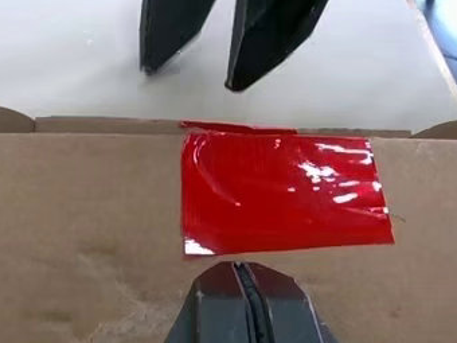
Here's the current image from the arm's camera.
Q1. I'd like the distance from the camera to the red tape located at (285, 190). Answer in centimetres.
A1. Approx. 12.2 centimetres

Q2. Does the red tape located at (285, 190) stretch wider than 2.3 centimetres?
A2. Yes

